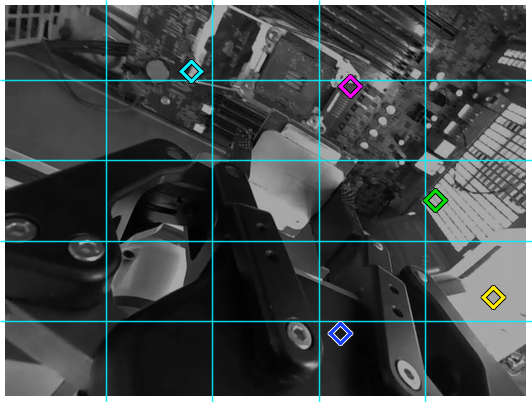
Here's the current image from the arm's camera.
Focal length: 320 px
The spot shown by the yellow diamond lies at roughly 467mm from the camera.
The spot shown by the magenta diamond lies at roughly 298mm from the camera.
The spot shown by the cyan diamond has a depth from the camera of 245mm.
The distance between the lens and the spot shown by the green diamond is 300mm.
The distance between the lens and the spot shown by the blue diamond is 76mm.
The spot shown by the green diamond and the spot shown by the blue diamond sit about 267mm from each other.
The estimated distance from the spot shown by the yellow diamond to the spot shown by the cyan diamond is 511mm.
